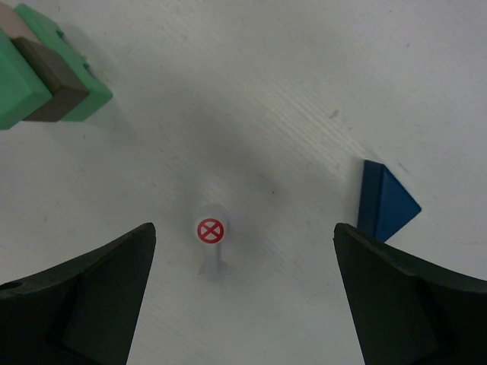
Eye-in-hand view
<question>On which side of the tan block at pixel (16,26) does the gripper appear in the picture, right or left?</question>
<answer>right</answer>
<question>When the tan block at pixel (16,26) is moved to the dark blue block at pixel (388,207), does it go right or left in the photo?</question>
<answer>right</answer>
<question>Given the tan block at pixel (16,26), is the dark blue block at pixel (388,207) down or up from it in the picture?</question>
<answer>down</answer>
